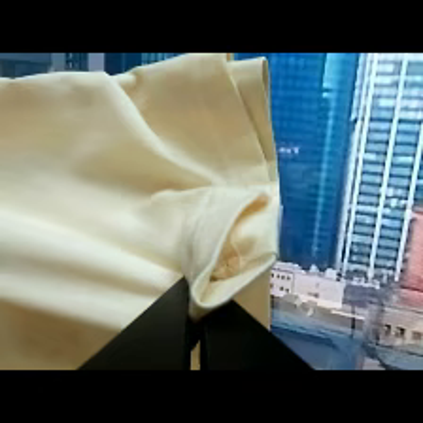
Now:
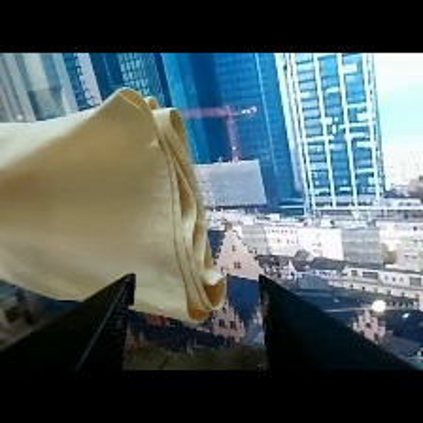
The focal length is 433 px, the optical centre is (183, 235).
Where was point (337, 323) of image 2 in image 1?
on the gripper
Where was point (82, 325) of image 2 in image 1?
on the gripper
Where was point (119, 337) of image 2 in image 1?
on the gripper
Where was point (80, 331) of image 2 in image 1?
on the gripper
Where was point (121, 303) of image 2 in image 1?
on the gripper
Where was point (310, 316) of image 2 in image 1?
on the gripper
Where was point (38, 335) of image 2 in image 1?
on the gripper
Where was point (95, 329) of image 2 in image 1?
on the gripper
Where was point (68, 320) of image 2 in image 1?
on the gripper
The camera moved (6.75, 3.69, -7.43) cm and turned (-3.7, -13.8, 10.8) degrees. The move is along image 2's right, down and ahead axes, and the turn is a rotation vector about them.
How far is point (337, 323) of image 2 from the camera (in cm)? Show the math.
Match in image 1: it moves with the camera, so can't triangulate
Estimated depth ≈ 11.2 cm
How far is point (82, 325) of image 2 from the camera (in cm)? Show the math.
Match in image 1: it moves with the camera, so can't triangulate
Estimated depth ≈ 13.3 cm
